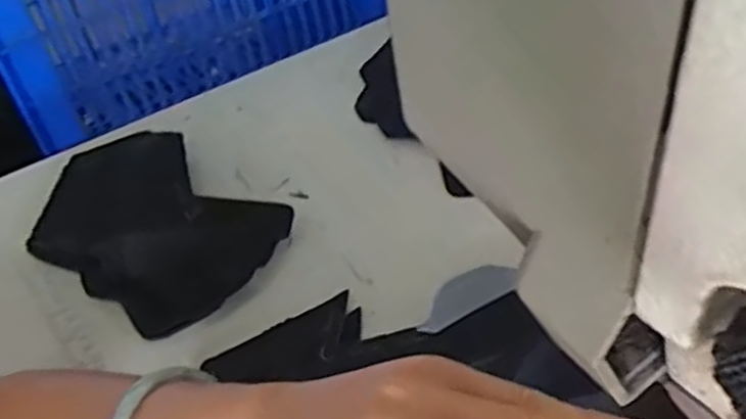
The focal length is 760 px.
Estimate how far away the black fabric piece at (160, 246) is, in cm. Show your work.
Edges: (69, 160), (241, 287)
Actual size ~ 15.7 cm
Size in pixels = sqrt((241 - 69)**2 + (287 - 160)**2) = 214 px
Distance = focal length * actual size / size in pixels = 760 * 15.7 / 214 = 55.8 cm
